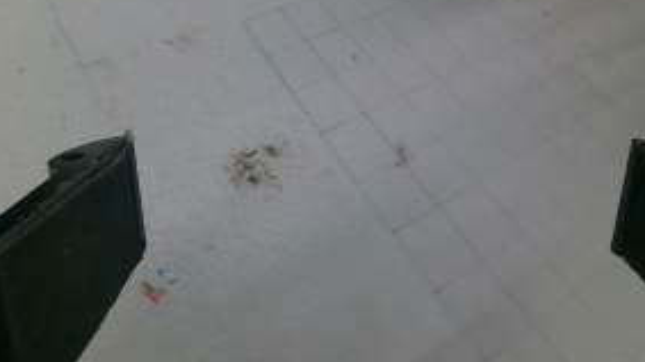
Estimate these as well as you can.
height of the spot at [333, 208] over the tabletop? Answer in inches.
0.0 inches.
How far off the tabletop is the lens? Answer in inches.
6.2 inches.
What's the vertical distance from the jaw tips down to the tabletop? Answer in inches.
2.5 inches.
